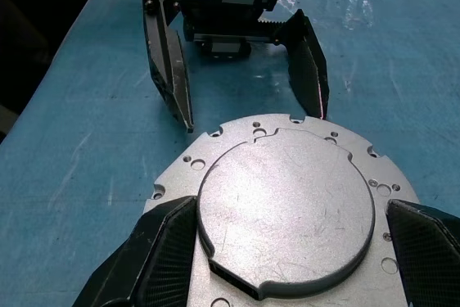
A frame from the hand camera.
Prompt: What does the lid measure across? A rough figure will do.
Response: 2 inches

